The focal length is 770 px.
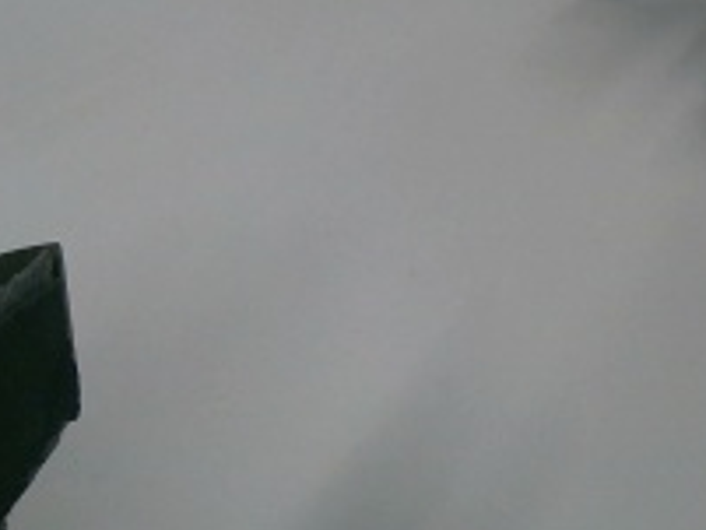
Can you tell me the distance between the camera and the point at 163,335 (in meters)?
0.22

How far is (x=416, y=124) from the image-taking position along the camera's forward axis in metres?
0.29

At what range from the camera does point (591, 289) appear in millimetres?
255

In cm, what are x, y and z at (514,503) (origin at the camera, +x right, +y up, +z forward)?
(4.3, -6.3, 20.3)

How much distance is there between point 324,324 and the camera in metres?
0.23

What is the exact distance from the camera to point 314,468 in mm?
200

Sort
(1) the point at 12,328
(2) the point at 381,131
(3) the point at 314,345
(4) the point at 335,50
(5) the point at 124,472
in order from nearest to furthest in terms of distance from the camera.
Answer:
(1) the point at 12,328 → (5) the point at 124,472 → (3) the point at 314,345 → (2) the point at 381,131 → (4) the point at 335,50

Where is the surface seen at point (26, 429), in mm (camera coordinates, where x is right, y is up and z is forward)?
(-34, -17, 81)

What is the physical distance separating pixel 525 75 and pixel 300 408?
0.19 metres

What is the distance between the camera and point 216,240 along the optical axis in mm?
241

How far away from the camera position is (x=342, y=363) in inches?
8.71

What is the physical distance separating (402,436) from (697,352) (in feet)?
0.35

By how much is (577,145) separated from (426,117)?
6.3 cm

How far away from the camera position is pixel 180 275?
0.23 meters

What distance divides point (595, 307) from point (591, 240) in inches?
1.19

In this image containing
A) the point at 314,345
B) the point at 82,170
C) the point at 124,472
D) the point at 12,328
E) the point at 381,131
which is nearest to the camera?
the point at 12,328

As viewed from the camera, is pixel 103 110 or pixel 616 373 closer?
pixel 616 373

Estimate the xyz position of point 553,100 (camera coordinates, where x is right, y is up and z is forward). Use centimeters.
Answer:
(8.5, 7.0, 31.8)

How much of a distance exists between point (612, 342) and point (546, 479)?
5.6 centimetres

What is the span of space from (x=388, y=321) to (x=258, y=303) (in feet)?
0.13

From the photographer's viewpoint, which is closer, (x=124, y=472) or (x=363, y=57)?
(x=124, y=472)

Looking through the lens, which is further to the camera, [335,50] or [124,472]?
[335,50]

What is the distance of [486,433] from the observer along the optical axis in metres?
0.21
